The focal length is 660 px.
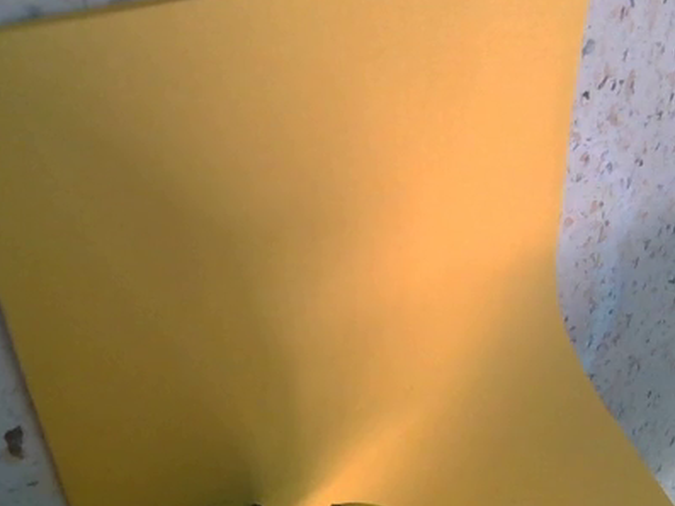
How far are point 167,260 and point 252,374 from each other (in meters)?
0.021

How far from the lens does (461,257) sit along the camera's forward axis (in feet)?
0.344

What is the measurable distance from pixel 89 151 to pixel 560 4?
7.7 cm

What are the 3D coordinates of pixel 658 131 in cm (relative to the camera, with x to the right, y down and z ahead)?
(6.7, -2.5, 14.6)

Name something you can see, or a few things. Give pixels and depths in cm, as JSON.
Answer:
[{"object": "sheet", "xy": [284, 223], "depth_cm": 7.8}]

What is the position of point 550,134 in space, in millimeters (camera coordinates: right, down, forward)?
(35, -19, 113)

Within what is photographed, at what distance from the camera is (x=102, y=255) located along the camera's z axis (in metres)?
0.063

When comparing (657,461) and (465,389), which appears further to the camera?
(657,461)

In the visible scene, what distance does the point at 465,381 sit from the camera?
11.6 centimetres

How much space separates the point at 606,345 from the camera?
6.41 inches

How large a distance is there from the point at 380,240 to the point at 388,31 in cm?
2.6

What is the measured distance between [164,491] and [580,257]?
9.7 centimetres

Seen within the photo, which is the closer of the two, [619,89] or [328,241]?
[328,241]

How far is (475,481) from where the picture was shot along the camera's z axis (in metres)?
0.124

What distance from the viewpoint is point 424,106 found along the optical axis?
0.293ft

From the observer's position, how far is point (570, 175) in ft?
0.409

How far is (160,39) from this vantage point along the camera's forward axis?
0.061m

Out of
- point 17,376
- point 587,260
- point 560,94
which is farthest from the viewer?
point 587,260
